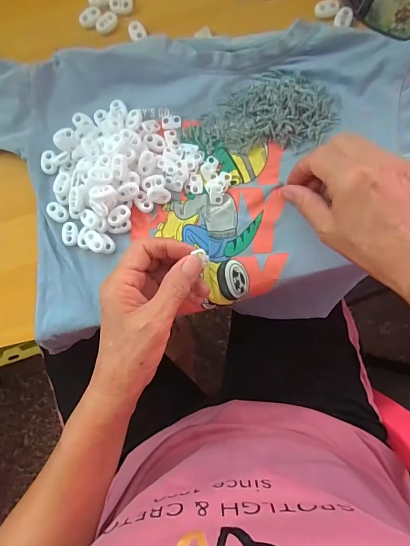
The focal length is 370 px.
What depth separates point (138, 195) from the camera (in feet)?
1.15

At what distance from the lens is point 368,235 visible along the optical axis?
283mm

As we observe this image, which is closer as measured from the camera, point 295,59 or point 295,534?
point 295,534

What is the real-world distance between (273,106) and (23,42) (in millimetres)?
249

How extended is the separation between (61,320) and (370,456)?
13.37 inches

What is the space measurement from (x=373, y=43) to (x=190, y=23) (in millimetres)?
172

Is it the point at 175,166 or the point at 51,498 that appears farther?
the point at 175,166

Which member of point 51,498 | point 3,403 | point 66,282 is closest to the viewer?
point 51,498

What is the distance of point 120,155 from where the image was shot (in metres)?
0.33

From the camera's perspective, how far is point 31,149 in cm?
34.8

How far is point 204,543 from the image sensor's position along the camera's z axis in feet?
0.64

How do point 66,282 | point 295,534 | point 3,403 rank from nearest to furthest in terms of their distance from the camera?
point 295,534 → point 66,282 → point 3,403

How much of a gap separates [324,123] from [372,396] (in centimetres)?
32.9

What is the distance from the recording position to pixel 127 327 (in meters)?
0.28

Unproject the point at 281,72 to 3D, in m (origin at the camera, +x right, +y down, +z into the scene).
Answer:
(0.070, -0.188, 0.362)

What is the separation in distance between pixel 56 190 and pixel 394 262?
29.4cm

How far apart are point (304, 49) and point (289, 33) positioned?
0.02m

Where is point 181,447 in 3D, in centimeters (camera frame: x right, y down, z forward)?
(-2.4, 17.3, 35.7)

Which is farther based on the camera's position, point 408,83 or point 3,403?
point 3,403

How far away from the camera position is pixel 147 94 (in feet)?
1.18

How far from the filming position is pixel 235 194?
357mm

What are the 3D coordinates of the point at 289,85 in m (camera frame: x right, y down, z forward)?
(0.078, -0.174, 0.360)

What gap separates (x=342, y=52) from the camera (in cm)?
36.1
